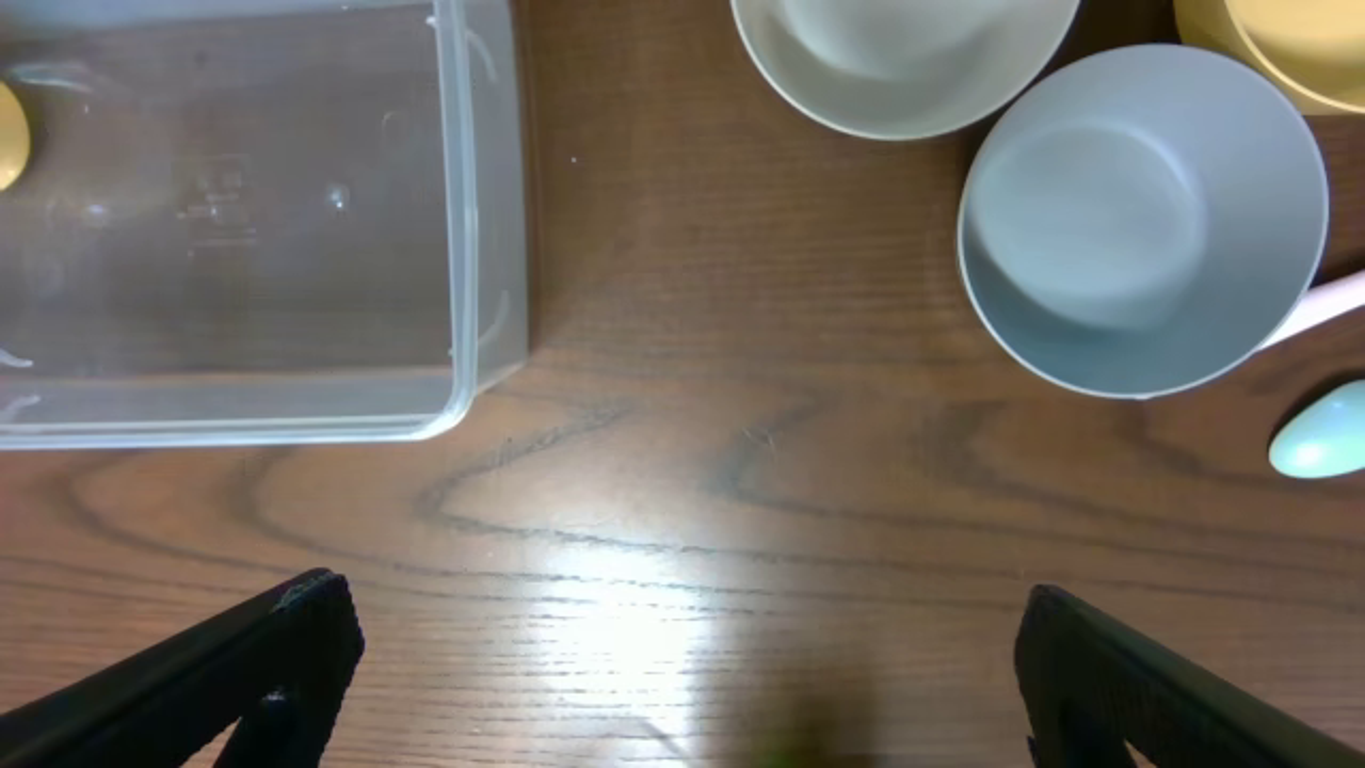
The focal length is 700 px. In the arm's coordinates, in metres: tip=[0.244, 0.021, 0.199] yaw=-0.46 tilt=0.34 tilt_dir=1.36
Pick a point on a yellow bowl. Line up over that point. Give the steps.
Yellow bowl: pixel (1295, 39)
Spot straight below the gripper: (721, 414)
Error right in the picture: about 0.218 m
Error up in the picture: about 0.150 m
Picture right, in the arm's axes = (cos(yaw), sin(yaw)) = (cos(-0.46), sin(-0.46)) = (0.896, -0.444)
Picture up, in the arm's axes = (-sin(yaw), cos(yaw)) = (0.444, 0.896)
Move = error right * picture right + error up * picture up = 0.218 * (0.896, -0.444) + 0.150 * (0.444, 0.896) = (0.262, 0.038) m
Goal = tip + move = (0.244, 0.021) + (0.262, 0.038) = (0.506, 0.059) m
Distance to move = sqrt(0.262^2 + 0.038^2) = 0.265 m
Lined up already (within 0.02 m)? 0.265 >= 0.02, so no
